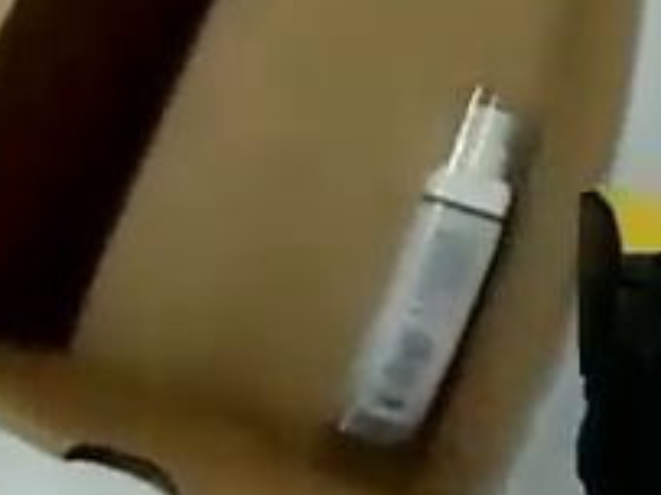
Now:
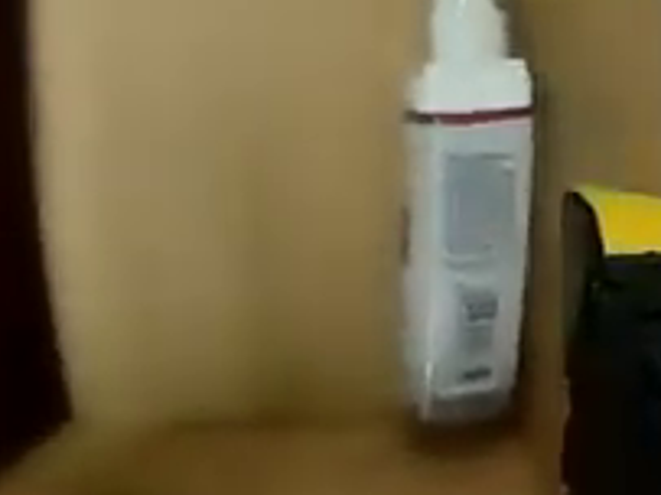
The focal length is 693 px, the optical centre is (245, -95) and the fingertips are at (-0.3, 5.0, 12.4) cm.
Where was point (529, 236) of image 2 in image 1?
[471, 320]
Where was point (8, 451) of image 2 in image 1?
[12, 340]
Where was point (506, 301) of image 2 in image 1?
[439, 350]
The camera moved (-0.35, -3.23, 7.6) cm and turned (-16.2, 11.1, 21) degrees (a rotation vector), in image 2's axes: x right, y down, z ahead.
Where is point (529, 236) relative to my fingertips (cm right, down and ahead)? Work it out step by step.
Same point in image 1: (471, 320)
Lens distortion: large, but it mostly cancels out here
Without the rotation = (471, 320) rotated by (16.2, -11.1, -21) degrees = (397, 10)
Parallax in y = 10 - 236 = -226 px
Pixels from centre = 10 - (-95) = 105 px
Depth = (focal length * move down - pixels from centre * move ahead) / parallax = (693 * (-3.23) - 105 * 7.6) / (-226) = (-2238.39 - 798) / (-226) = -3036.39 / (-226) = 13.4 cm
Right of the camera ~ 6.5 cm
Down from the camera ~ 7.4 cm
From the fingertips = (right, down, depth) - fingertips = (6.5, 7.4, 13.4) - (-0.3, 5.0, 12.4) = (6.8, 2.4, 1.0) cm
Would closing now pinch that exact spot? no
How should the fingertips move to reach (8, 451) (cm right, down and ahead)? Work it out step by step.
Same point in image 1: (12, 340)
Lens distortion: too large to triangulate
Depth by eye ~ 13.2 cm
Right of the camera ~ -6.3 cm
Down from the camera ~ 14.4 cm
From the fingertips = (right, down, depth) - fingertips = (-6.3, 14.4, 13.2) - (-0.3, 5.0, 12.4) = (-6.0, 9.4, 0.8) cm
Would closing now pinch that exact spot? no
